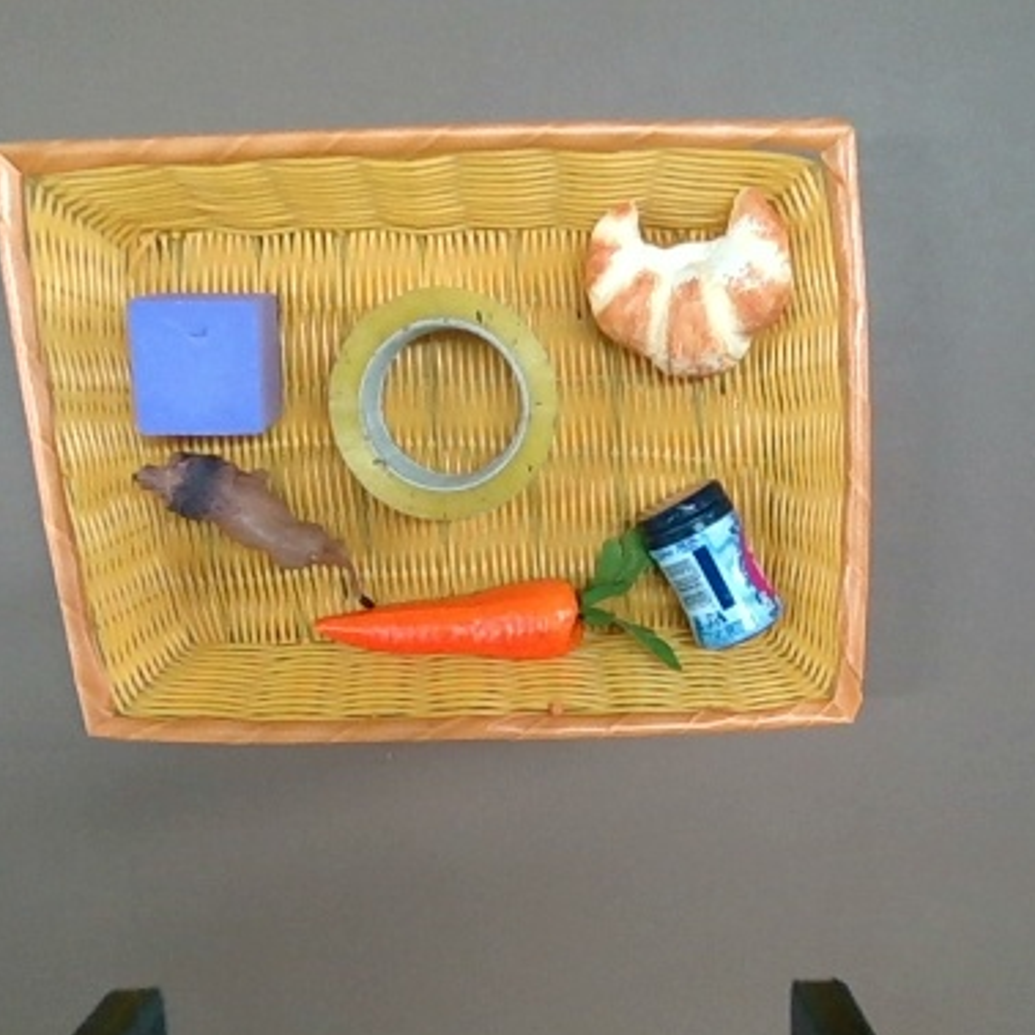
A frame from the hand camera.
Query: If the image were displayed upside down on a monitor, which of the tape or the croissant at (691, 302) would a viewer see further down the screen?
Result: The croissant.
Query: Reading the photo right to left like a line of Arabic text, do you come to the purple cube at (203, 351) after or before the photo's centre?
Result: After.
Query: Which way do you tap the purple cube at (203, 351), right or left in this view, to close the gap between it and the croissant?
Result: Right.
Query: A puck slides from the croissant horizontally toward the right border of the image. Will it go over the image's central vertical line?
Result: No.
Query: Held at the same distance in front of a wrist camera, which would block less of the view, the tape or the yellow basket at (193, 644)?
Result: The tape.
